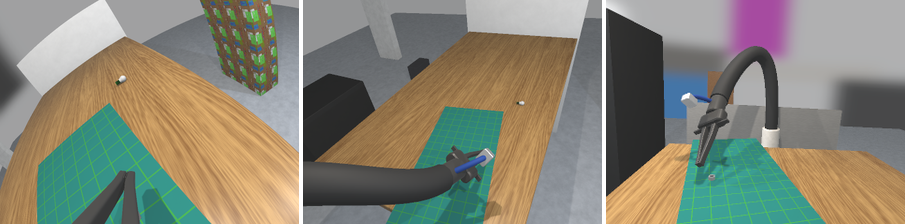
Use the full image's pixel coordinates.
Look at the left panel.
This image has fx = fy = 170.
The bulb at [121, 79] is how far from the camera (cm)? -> approx. 47.9 cm
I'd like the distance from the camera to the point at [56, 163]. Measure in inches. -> approx. 13.7 in
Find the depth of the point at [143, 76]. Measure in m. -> approx. 0.455 m
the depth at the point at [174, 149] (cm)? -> approx. 23.0 cm
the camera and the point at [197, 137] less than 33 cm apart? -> yes
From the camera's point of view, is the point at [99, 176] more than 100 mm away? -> yes
